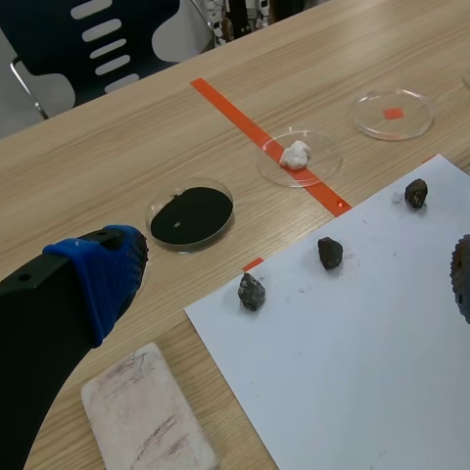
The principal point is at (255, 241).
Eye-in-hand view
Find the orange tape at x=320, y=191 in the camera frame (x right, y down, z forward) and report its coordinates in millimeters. (65, -51, 386)
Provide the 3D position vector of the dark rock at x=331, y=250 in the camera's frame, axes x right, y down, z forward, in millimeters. (63, 7, 320)
